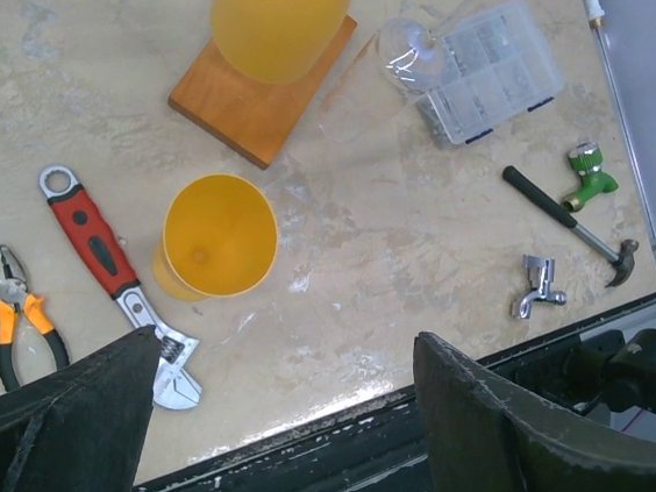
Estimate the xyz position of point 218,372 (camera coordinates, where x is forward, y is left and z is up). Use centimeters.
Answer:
(48.8, 10.9, -12.5)

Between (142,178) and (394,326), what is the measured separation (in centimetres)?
31.4

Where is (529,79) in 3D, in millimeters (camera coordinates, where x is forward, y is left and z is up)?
(643, -255, 211)

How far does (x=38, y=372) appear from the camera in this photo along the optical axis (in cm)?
42.7

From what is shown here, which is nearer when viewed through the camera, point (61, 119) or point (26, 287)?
point (26, 287)

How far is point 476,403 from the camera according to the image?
0.303 ft

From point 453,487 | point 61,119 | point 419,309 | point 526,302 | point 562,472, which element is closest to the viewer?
point 562,472

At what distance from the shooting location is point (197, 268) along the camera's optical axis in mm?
425

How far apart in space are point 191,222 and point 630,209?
66.6 cm

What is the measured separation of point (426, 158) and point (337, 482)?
386 millimetres

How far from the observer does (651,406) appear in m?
0.530

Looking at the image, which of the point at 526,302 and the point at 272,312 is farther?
the point at 526,302

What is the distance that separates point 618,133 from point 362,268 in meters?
0.488

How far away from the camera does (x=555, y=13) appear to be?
75.1cm

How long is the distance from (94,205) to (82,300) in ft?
0.291

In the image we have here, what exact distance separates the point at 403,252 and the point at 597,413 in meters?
0.336

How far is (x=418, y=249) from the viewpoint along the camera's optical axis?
59.8cm

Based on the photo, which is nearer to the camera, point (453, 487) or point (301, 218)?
point (453, 487)

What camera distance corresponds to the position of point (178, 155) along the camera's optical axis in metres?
0.505

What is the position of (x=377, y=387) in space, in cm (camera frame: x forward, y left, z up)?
(55.2, -5.4, -15.7)

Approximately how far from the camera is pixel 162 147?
49.9cm

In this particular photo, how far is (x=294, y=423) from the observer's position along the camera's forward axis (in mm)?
511

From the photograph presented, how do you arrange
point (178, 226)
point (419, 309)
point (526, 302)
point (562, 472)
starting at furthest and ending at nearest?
1. point (526, 302)
2. point (419, 309)
3. point (178, 226)
4. point (562, 472)
